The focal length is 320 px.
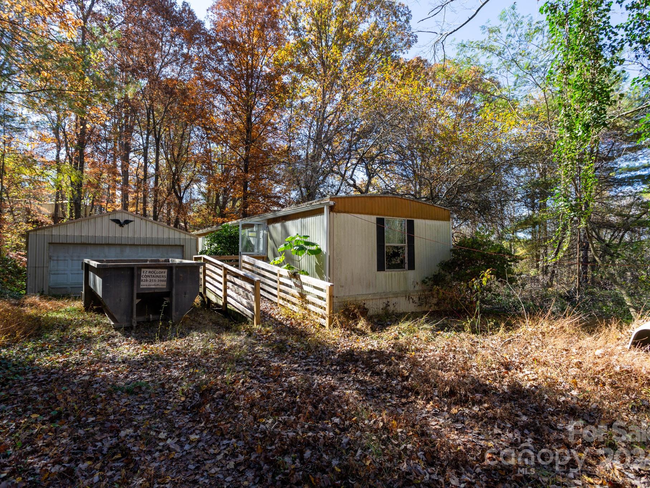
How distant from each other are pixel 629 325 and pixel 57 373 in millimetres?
9338

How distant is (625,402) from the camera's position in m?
3.44

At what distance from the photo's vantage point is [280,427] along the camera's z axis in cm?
314

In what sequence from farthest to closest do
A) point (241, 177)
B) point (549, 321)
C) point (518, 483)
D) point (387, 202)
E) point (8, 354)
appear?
point (241, 177) > point (387, 202) > point (549, 321) > point (8, 354) > point (518, 483)

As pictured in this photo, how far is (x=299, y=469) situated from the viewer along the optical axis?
8.56 ft

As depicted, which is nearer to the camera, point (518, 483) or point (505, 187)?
point (518, 483)

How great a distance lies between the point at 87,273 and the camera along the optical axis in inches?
294

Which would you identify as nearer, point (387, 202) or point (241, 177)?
point (387, 202)

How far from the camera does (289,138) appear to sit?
695 inches

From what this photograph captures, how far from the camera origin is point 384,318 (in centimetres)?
863

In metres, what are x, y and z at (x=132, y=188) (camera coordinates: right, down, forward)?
(-10.84, -3.14, 17.92)

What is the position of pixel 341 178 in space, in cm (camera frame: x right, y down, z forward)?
(82, -333, 1628)

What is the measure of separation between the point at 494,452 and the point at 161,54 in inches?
818

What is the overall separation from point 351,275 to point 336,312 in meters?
1.15

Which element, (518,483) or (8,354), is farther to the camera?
(8,354)

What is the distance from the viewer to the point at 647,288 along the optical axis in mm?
6607

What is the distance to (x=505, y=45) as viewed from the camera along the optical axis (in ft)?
37.0

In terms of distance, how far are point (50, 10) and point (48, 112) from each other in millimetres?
4092

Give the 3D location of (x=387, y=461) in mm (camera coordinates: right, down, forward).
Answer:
(520, 1816, 2692)

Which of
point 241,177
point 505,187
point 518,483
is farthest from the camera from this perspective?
point 241,177

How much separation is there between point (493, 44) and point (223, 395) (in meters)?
13.7

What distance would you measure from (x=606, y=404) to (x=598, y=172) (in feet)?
32.6

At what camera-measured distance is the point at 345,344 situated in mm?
5987
